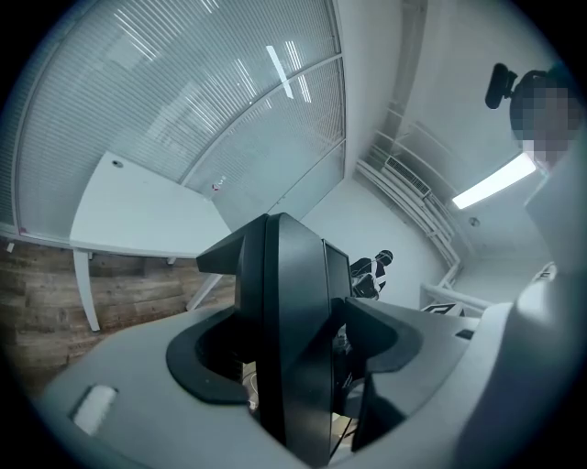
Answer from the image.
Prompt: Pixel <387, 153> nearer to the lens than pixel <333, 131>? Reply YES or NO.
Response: NO.

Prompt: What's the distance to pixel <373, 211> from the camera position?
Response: Approx. 2.62 m.

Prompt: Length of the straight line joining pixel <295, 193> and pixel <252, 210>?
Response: Approx. 0.70 m.

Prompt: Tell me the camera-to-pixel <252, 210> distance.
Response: Approx. 1.60 m.

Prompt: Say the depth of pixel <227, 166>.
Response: Approx. 0.98 m.

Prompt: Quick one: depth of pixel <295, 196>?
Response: Approx. 2.01 m.

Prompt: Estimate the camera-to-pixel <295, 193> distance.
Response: Approx. 1.97 m.

